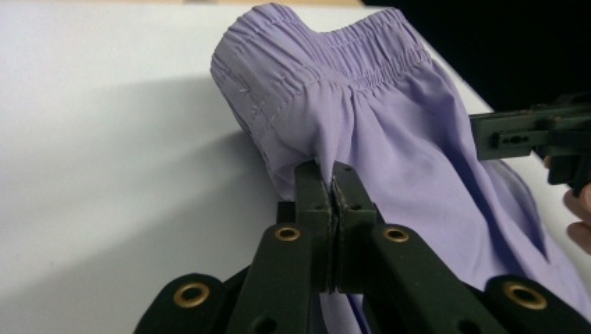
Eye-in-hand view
the point at (114, 91) camera depth:
0.14 m
3D distance between the point at (258, 88) and the point at (524, 247):
0.19 m
distance from camera to the point at (570, 141):
0.16 m
nearer the camera, the point at (258, 88) or the point at (155, 157):
the point at (258, 88)
depth to the point at (431, 221):
0.14 m
